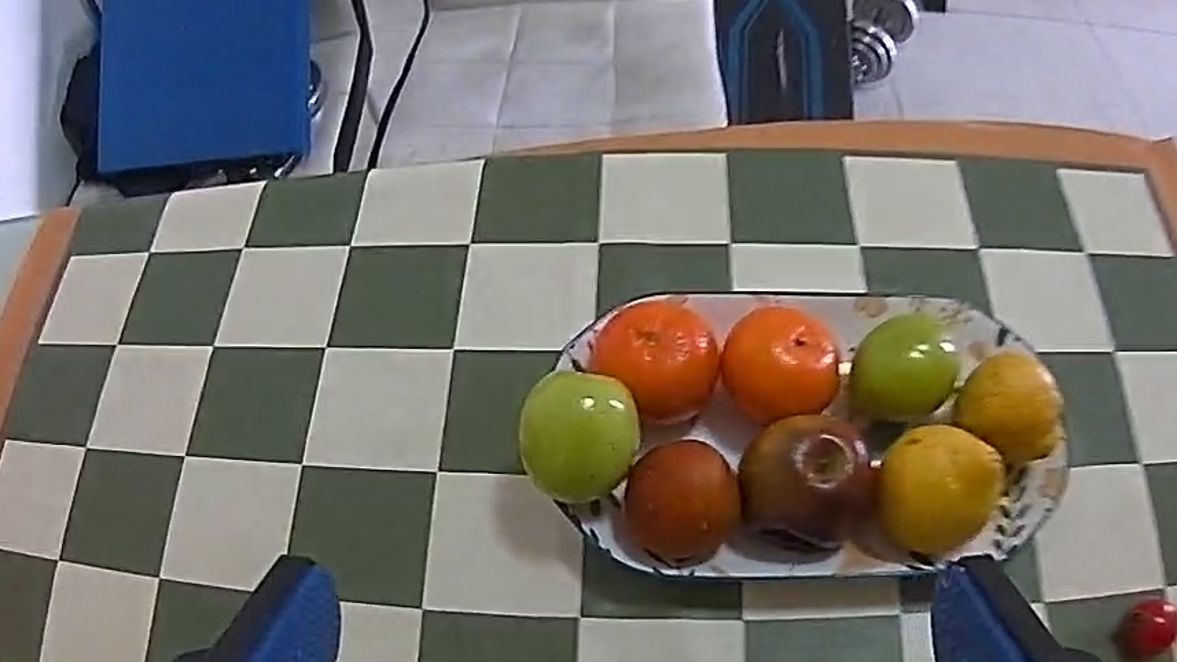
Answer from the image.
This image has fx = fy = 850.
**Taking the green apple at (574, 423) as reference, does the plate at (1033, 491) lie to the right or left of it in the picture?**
right

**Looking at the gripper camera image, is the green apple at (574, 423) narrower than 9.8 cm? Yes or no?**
yes

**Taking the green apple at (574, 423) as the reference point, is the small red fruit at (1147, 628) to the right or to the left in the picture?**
right

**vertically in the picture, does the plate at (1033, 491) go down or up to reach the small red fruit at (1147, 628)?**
down

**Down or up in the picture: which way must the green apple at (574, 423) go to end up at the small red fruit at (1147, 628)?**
down

